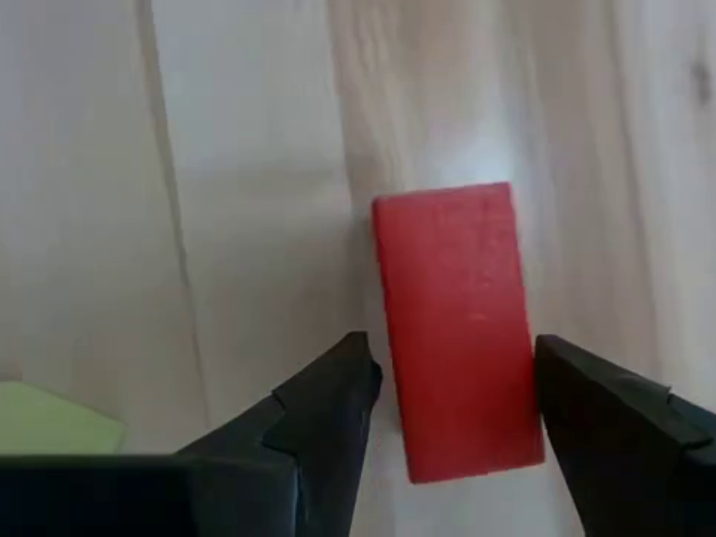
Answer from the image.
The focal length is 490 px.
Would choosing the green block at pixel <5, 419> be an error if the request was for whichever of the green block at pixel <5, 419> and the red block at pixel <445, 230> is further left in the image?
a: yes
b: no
b
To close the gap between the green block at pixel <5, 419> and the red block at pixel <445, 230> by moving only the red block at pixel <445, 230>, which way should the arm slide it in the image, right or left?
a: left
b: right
a
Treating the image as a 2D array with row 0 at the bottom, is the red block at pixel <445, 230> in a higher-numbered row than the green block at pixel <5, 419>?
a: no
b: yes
b
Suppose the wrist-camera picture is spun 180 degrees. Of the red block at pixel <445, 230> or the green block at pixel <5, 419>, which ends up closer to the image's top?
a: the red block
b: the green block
b
